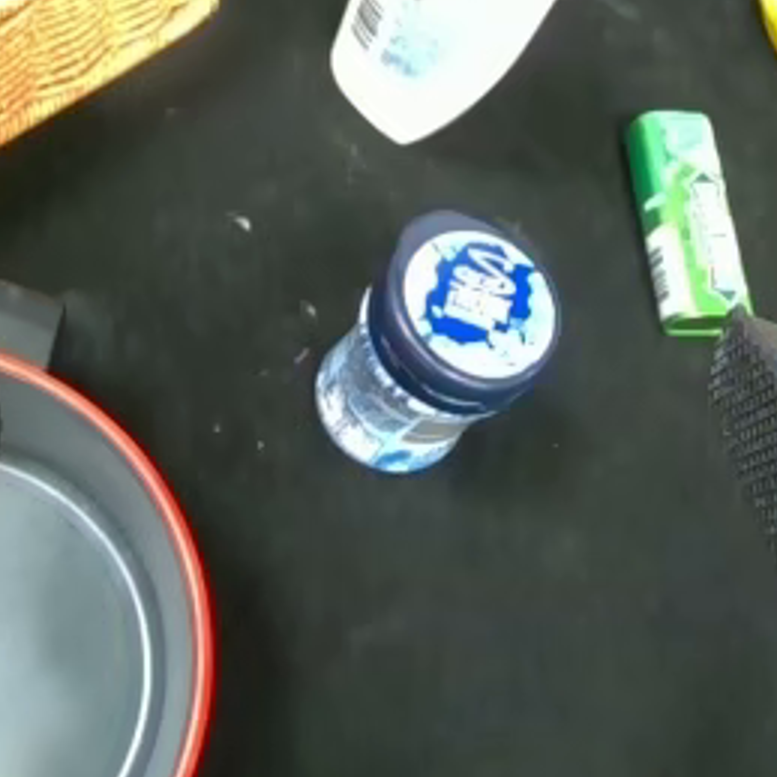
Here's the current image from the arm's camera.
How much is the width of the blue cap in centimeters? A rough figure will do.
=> about 5cm
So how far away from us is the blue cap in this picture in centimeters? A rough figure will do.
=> about 24cm
